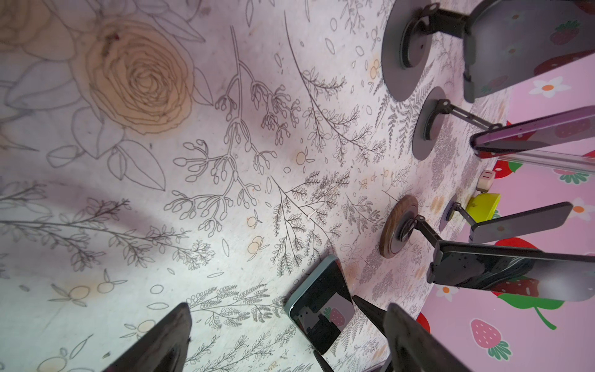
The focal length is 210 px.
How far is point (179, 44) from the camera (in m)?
0.089
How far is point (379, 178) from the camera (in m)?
0.234
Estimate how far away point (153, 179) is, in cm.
9.9
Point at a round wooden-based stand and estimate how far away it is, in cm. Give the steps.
Location: (397, 225)
Edge pixels: (385, 257), (412, 195)
Size in pixels = √((412 − 385)² + (257 − 195)²) = 68 px
True size ≈ 9.2 cm
Depth = focal length × true size / size in pixels = 210 × 9.2 / 68 = 28.4 cm
